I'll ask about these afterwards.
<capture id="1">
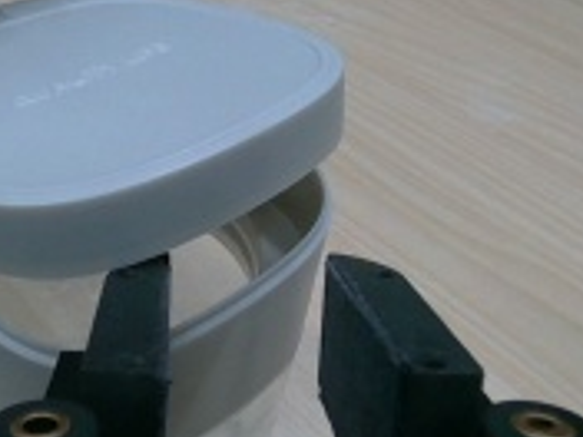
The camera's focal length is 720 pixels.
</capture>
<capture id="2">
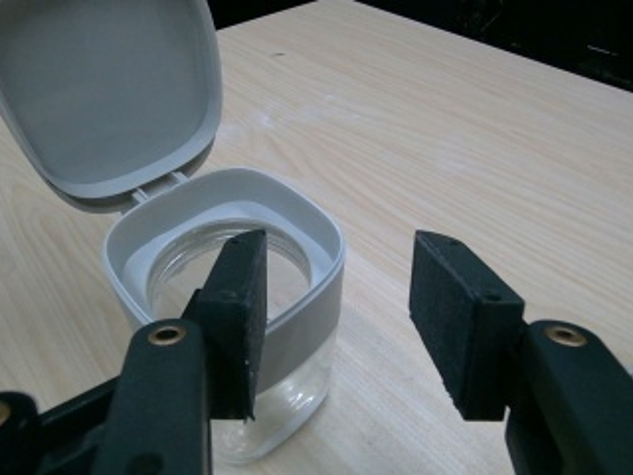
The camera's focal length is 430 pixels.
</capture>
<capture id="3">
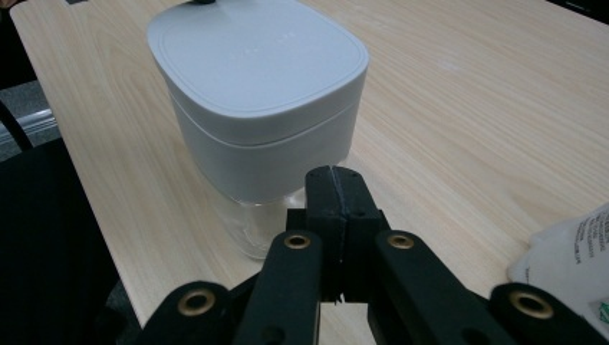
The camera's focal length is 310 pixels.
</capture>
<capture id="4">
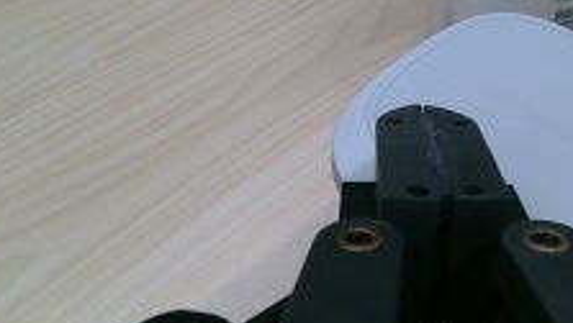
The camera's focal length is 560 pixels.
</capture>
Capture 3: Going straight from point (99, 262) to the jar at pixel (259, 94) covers 31.6 centimeters.
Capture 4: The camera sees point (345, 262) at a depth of 7.1 centimeters.
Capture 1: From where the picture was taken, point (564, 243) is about 30.0 centimeters away.
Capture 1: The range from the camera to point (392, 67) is 37.8 centimeters.
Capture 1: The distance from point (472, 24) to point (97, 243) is 37.0 centimeters.
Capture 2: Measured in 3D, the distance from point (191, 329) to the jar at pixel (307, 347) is 8.7 centimeters.
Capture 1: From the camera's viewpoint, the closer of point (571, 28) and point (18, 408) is point (18, 408).
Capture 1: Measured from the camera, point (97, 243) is 9.0 centimeters away.
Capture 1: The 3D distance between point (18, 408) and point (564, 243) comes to 26.8 centimeters.
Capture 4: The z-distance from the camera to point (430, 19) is 33.9 centimeters.
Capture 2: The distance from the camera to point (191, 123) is 17.4 centimeters.
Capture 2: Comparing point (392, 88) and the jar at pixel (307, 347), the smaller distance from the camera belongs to the jar at pixel (307, 347).
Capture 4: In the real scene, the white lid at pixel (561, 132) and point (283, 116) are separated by 18.9 centimeters, point to point.
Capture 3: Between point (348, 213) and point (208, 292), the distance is 3.9 centimeters.
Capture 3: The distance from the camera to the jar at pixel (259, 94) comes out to 10.3 centimeters.
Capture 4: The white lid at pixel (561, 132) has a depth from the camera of 11.1 centimeters.
